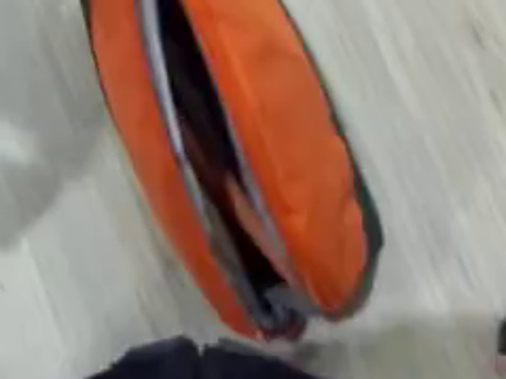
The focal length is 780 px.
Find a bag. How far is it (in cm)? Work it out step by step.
Location: (210, 79)
Endpoints: (129, 158), (318, 78)
Size in pixels = sqrt((318 - 129)^2 + (158 - 78)^2) = 205 px
Actual size: about 8.3 cm
Distance = focal length * actual size / size in pixels = 780 * 8.3 / 205 = 31.6 cm
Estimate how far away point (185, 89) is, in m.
0.305
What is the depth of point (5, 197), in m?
0.405
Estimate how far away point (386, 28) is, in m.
0.357
